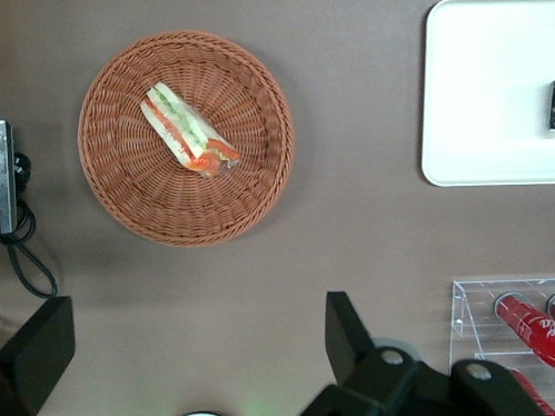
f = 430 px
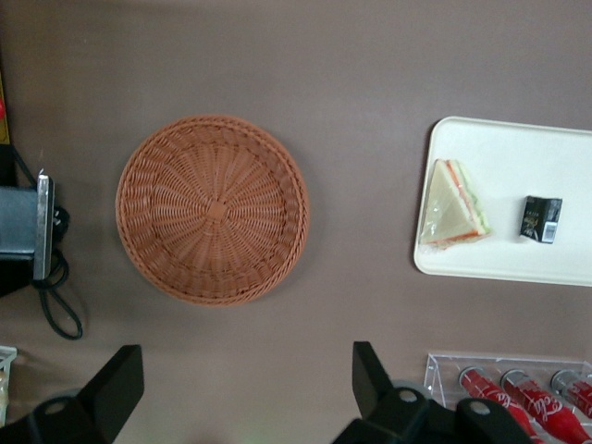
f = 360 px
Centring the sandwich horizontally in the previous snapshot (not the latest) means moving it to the right.
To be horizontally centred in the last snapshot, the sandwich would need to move left.
